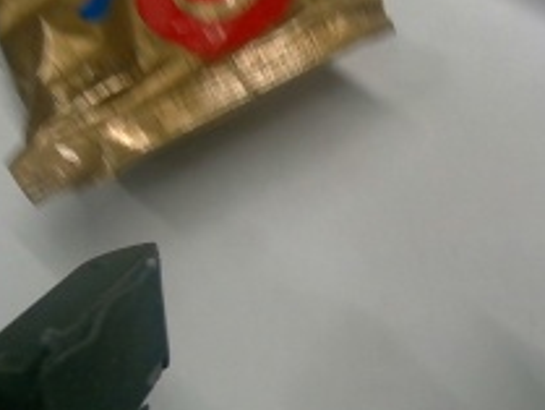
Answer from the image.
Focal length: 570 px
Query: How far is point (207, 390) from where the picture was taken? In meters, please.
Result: About 0.130m.
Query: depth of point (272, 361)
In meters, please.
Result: I'd say 0.131m.
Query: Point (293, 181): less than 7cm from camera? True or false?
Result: False.
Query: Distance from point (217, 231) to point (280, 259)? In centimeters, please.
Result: approx 1.9cm
